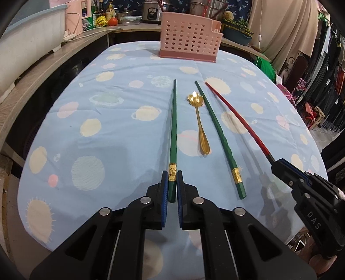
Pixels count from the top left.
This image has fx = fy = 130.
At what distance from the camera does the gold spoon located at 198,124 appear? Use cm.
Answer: It's 19.6 cm away.
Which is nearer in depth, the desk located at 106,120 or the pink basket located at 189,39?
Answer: the desk
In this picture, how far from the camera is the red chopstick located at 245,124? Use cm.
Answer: I'd say 18.4 cm.
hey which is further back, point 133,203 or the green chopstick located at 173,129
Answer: the green chopstick located at 173,129
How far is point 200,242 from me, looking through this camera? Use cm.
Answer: It's about 10.5 cm away.
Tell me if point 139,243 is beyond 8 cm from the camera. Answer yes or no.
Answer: No
